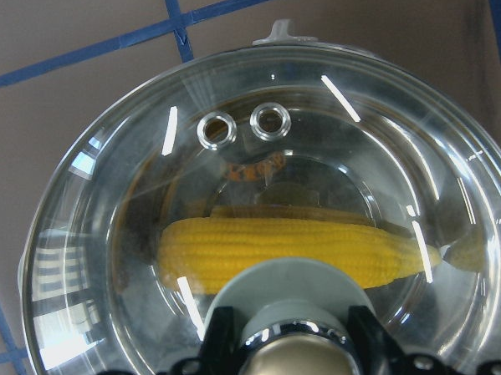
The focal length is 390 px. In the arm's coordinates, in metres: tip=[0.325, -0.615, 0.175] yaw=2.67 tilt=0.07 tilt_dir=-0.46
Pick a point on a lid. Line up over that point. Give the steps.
Lid: pixel (426, 231)
Where the gripper would land: (290, 233)
Offset right in the image ~ 0.077 m
Offset up in the image ~ 0.025 m
Image right, in the arm's axes = (cos(yaw), sin(yaw)) = (cos(2.67), sin(2.67)) = (-0.891, 0.454)
Image up, in the arm's axes = (-sin(yaw), cos(yaw)) = (-0.454, -0.891)
Move = offset right * image right + offset up * image up = 0.077 * (-0.891, 0.454) + 0.025 * (-0.454, -0.891) = (-0.080, 0.013) m
Target = tip + move = (0.325, -0.615) + (-0.080, 0.013) = (0.245, -0.602) m
Distance to move = sqrt((-0.080)**2 + 0.013**2) = 0.081 m
Lined up before the move (within 0.02 m)? 0.081 >= 0.02, so no
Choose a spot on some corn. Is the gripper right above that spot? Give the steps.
Corn: pixel (208, 250)
Where the gripper would land: (290, 233)
Offset right in the image ~ -0.049 m
Offset up in the image ~ 0.014 m (as if seen from straight overhead; perspective puts the point's pixel below the landing spot)
Image right, in the arm's axes = (cos(yaw), sin(yaw)) = (cos(2.67), sin(2.67)) = (-0.891, 0.454)
Image up, in the arm's axes = (-sin(yaw), cos(yaw)) = (-0.454, -0.891)
Move = offset right * image right + offset up * image up = -0.049 * (-0.891, 0.454) + 0.014 * (-0.454, -0.891) = (0.037, -0.035) m
Target = tip + move = (0.325, -0.615) + (0.037, -0.035) = (0.362, -0.650) m
Distance to move = sqrt(0.037**2 + (-0.035)**2) = 0.051 m
Lined up (within 0.02 m)? 0.051 >= 0.02, so no
